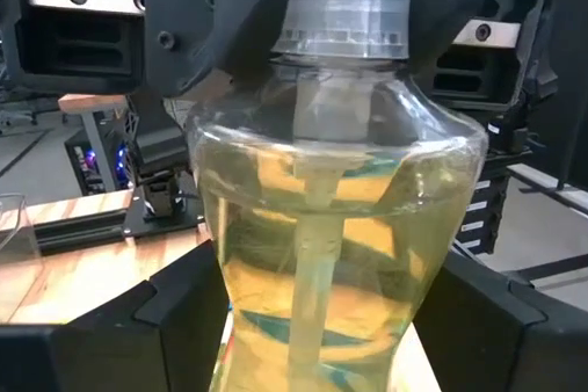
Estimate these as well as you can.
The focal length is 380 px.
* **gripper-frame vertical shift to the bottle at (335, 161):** 3.8cm up
